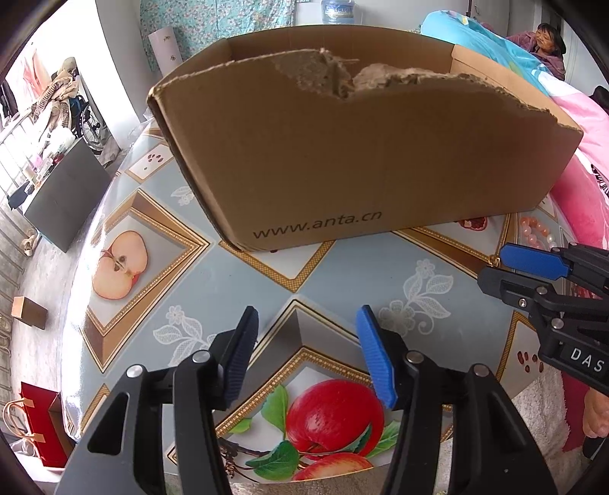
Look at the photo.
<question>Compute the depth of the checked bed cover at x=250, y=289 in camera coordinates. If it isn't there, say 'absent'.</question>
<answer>absent</answer>
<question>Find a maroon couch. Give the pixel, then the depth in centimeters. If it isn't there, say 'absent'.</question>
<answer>absent</answer>
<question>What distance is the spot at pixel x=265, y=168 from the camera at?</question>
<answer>9.6 cm</answer>
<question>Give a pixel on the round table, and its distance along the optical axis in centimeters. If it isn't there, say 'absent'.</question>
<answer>x=198, y=282, 15.0 cm</answer>
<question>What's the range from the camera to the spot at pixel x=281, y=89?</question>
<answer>6.5 cm</answer>
